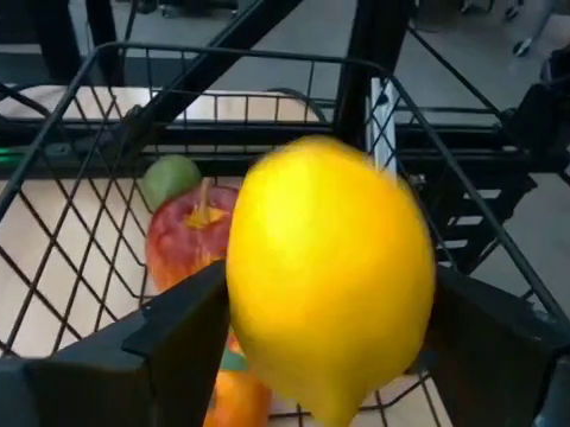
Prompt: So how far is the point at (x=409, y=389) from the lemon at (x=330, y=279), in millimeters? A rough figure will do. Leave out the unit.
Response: 198

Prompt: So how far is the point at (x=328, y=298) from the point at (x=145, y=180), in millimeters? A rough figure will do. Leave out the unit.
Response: 270

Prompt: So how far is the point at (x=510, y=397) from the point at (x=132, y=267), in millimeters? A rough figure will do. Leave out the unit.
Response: 273

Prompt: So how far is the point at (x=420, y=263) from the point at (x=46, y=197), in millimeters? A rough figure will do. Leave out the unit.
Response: 351

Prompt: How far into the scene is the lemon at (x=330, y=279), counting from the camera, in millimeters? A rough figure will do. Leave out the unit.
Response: 74

